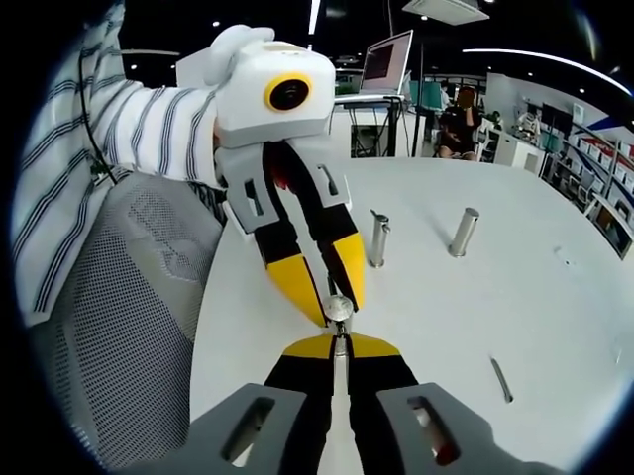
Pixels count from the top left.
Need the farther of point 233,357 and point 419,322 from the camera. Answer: Point 419,322.
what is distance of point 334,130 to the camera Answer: 68.2 inches.
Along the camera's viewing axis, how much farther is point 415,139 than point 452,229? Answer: 54.4 inches.
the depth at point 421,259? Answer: 9.4 inches.
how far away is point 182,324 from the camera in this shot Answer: 7.4 inches.
